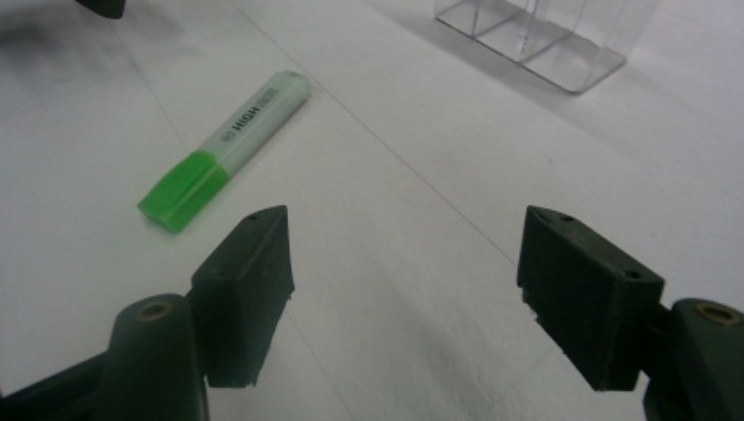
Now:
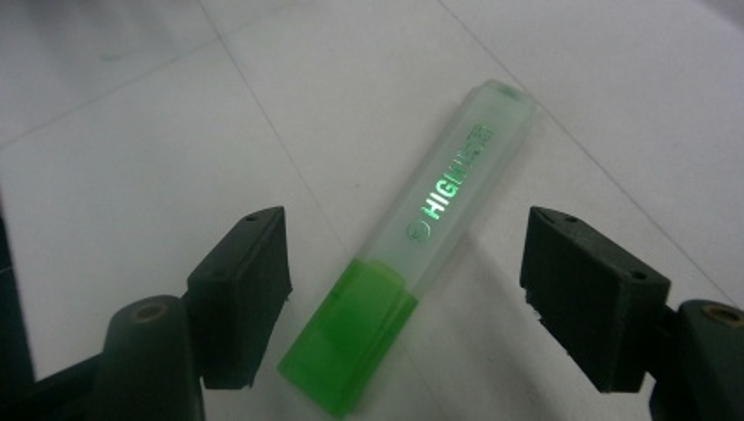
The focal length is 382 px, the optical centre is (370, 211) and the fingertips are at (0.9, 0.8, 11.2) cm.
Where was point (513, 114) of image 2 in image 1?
[292, 83]
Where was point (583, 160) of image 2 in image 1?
[339, 109]
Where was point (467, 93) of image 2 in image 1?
[270, 77]
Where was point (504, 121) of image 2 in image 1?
[286, 86]
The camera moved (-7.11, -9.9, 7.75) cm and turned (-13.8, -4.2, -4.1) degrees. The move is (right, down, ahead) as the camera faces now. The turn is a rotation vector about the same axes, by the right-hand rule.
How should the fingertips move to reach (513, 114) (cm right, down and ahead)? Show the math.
Same point in image 1: (292, 83)
Lens distortion: small
With the camera's turn undone = (292, 83) rotated by (13.8, 4.2, 4.1) degrees = (327, -33)
Parallax in x = 327 - 513 = -186 px
Pixels from centre = 327 - 370 = -43 px
Depth = (focal length * move right - pixels from centre * move ahead) / parallax = (382 * (-7.11) - (-43) * 7.75) / (-186) = (-2716.02 - (-333.25)) / (-186) = -2382.77 / (-186) = 12.8 cm
Right of the camera = (x - centre x) * depth / focal length = (513 - 370) * 12.8 / 382 = 4.8 cm
Down from the camera = (y - centre y) * depth / focal length = (114 - 211) * 12.8 / 382 = -3.3 cm
Offset = (right, down, depth) - fingertips = (4.8, -3.3, 12.8) - (0.9, 0.8, 11.2) = (3.9, -4.1, 1.6) cm
Would the fingertips close on that exact spot? no
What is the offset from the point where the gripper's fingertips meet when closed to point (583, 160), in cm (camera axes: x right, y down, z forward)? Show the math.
Same point in image 1: (339, 109)
Lens distortion: small
With the camera's turn undone = (339, 109) rotated by (13.8, 4.2, 4.1) degrees = (377, 1)
Parallax in x = 377 - 583 = -206 px
Pixels from centre = 377 - 370 = 7 px
Depth = (focal length * move right - pixels from centre * move ahead) / parallax = (382 * (-7.11) - 7 * 7.75) / (-206) = (-2716.02 - 54.25) / (-206) = -2770.27 / (-206) = 13.4 cm
Right of the camera = (x - centre x) * depth / focal length = (583 - 370) * 13.4 / 382 = 7.5 cm
Down from the camera = (y - centre y) * depth / focal length = (160 - 211) * 13.4 / 382 = -1.8 cm
Offset = (right, down, depth) - fingertips = (7.5, -1.8, 13.4) - (0.9, 0.8, 11.2) = (6.6, -2.6, 2.2) cm
Would the fingertips close on that exact spot? no
